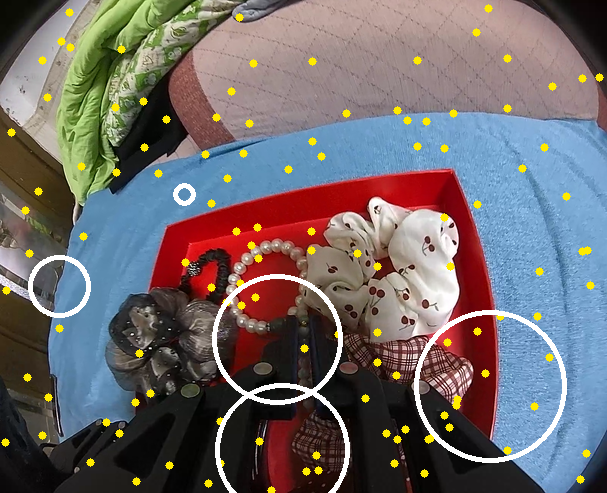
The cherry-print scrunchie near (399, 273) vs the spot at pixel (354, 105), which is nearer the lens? cherry-print scrunchie near (399, 273)
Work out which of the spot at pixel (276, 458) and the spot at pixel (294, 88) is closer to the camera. spot at pixel (276, 458)
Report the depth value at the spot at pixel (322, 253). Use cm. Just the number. 13
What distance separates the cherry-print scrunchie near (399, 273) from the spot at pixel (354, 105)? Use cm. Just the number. 23
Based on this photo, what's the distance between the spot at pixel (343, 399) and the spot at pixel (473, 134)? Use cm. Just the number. 25
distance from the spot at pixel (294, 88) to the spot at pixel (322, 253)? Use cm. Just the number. 22
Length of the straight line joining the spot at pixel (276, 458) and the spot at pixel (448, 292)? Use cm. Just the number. 14
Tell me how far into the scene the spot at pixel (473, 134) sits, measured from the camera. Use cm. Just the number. 16
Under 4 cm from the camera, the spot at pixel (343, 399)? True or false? False
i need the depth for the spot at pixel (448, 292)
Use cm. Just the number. 9
